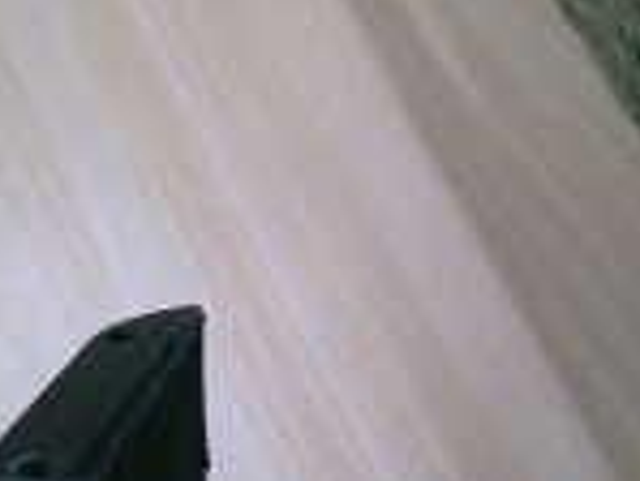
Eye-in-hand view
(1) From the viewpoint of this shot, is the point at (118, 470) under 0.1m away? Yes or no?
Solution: yes
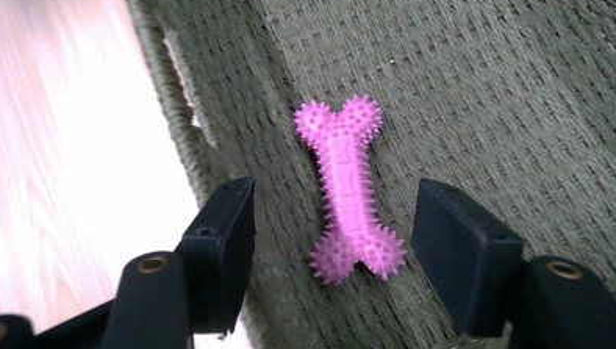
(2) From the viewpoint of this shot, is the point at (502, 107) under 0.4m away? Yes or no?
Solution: yes
